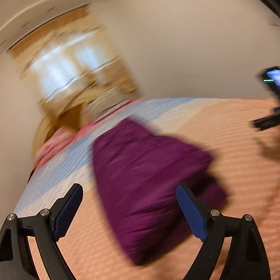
How far off is point (203, 82) from whoever took this picture, in metres?
=> 1.35
Estimate depth: point (19, 134). Report lengths in metres.
=> 1.39
How far away does point (217, 126) sit from the point where this was shot, in metres?
=> 0.39
Estimate the real-world distance between point (35, 149) and point (180, 51). Report lengths in metres.
=> 2.37
